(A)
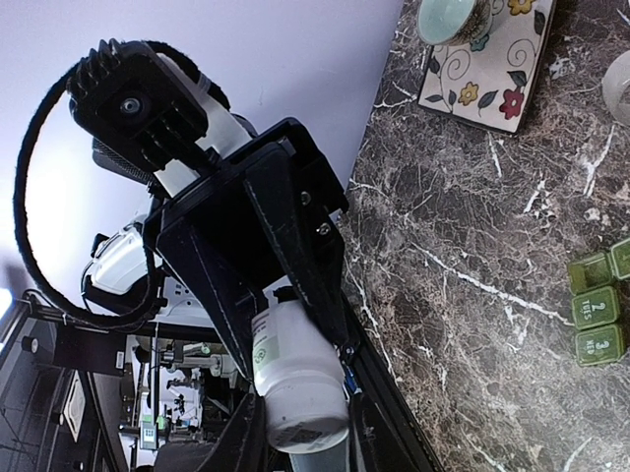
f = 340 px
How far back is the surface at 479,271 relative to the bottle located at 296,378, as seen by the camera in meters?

0.255

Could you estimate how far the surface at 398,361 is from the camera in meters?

0.455

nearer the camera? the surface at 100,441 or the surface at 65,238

surface at 65,238

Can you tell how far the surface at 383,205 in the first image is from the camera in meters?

0.557

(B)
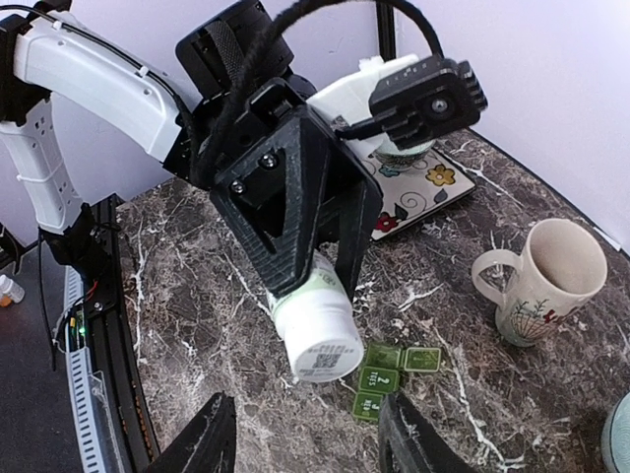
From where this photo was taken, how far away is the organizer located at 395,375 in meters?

0.327

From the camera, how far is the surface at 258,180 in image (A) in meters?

0.136

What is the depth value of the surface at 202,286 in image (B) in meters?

0.470

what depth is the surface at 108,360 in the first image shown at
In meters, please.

0.837

